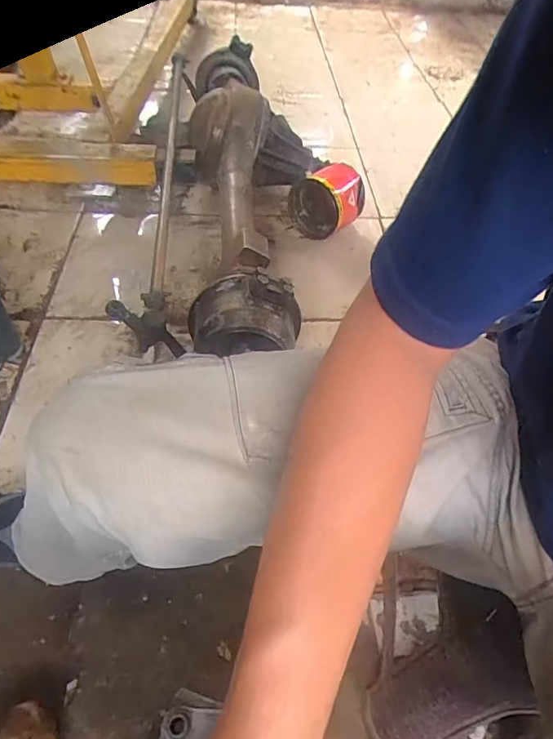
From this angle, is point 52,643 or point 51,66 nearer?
point 52,643

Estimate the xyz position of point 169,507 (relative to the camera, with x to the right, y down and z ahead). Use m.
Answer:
(-0.062, 0.080, 0.275)

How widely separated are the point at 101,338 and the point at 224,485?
774 millimetres

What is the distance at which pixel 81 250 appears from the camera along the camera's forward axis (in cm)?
109.6

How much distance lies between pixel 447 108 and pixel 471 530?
198.6 cm

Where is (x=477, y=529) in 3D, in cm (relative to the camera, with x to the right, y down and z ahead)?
(15.9, 12.7, 37.6)

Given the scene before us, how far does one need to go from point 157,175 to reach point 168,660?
0.98 meters

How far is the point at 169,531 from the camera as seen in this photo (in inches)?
11.29

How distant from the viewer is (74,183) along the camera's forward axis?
3.698 feet

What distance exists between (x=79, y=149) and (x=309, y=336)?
0.65 m

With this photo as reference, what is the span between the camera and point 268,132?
1.14m

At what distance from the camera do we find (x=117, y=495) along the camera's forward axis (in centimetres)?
27.3

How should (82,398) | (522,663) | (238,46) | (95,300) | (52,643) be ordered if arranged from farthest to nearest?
1. (238,46)
2. (95,300)
3. (52,643)
4. (522,663)
5. (82,398)

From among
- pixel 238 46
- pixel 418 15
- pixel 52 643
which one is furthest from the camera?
pixel 418 15

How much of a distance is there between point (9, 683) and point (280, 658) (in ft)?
1.90

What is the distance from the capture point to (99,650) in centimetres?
61.2

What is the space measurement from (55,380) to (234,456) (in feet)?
2.38

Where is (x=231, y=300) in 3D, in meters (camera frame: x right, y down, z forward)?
(-0.073, -0.111, 0.764)

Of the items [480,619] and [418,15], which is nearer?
[480,619]

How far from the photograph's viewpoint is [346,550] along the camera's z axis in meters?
0.22

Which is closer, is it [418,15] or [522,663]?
[522,663]

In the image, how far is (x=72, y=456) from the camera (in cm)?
27.1

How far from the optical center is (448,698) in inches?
17.45
